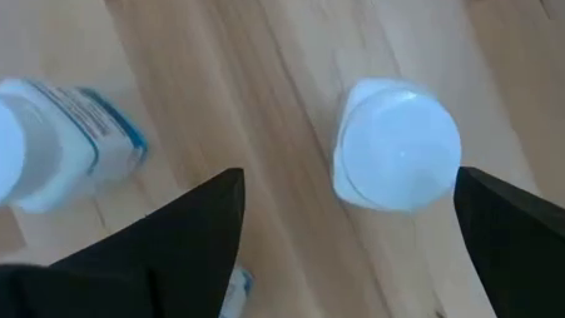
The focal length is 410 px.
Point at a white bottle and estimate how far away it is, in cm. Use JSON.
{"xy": [21, 144], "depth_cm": 13.2}
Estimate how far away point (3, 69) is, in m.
0.217
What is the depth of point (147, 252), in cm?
6.3
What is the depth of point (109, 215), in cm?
21.6
